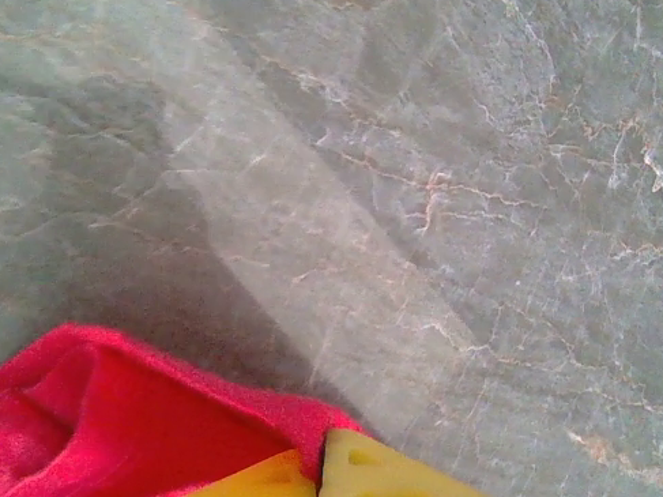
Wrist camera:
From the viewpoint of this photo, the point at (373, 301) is 186 millimeters away.
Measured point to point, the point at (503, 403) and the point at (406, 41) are 146 millimeters apart.
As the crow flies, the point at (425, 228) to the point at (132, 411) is 111 millimeters.
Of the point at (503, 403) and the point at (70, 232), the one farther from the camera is the point at (503, 403).
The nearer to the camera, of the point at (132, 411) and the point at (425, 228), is the point at (132, 411).
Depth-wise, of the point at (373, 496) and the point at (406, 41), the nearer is the point at (373, 496).
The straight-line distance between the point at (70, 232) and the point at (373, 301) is 99 millimeters.
